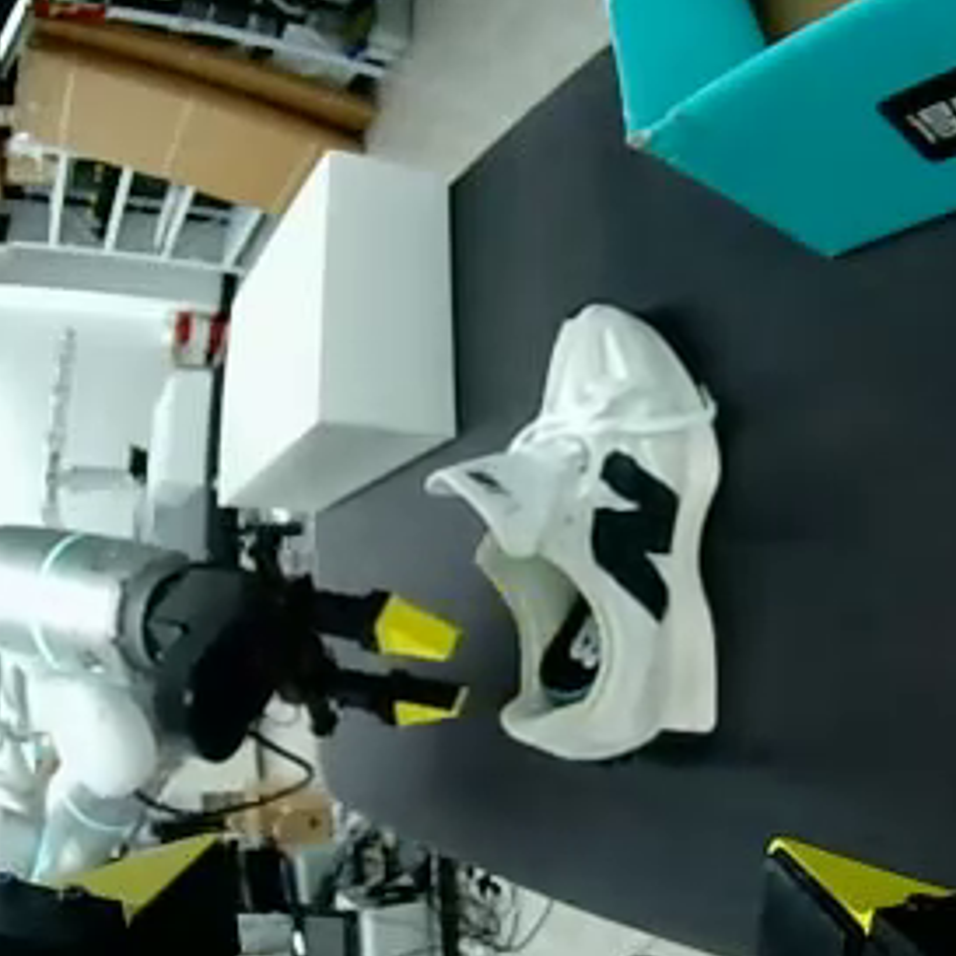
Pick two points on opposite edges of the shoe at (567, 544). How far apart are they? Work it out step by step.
Physical span ≈ 14.3 cm
Endpoints: (484, 570), (711, 499)
Apparent span = √((711 − 484)² + (570 − 499)²) = 238 px
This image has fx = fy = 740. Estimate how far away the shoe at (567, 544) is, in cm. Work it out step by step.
Distance = focal length × physical span ÷ apparent span = 740 × 14.3 ÷ 238 = 44.5 cm
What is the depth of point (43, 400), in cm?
400.0
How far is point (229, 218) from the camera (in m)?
4.332
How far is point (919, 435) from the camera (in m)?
0.325
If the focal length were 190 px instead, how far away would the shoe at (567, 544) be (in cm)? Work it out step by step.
Distance = focal length × physical span ÷ apparent span = 190 × 14.3 ÷ 238 = 11.4 cm
